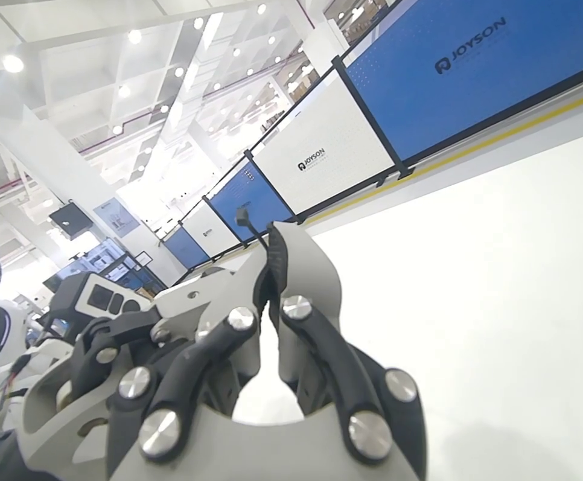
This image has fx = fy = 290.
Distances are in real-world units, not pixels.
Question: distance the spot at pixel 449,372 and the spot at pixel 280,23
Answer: ~1086.9 centimeters

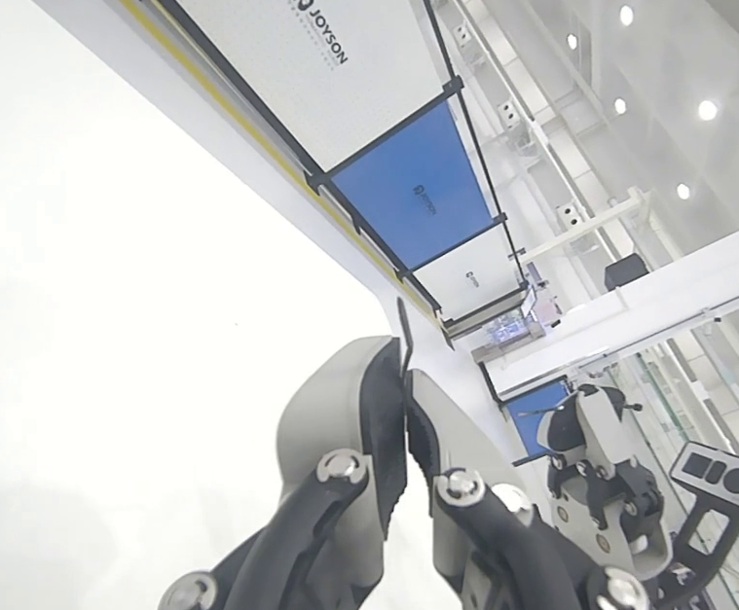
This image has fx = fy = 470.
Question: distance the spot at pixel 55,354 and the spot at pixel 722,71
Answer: ~456.6 centimeters

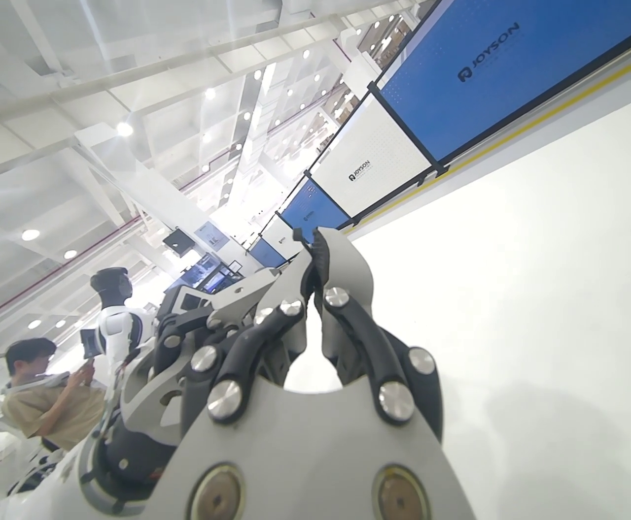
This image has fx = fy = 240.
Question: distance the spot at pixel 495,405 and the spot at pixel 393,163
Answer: ~265.5 centimeters

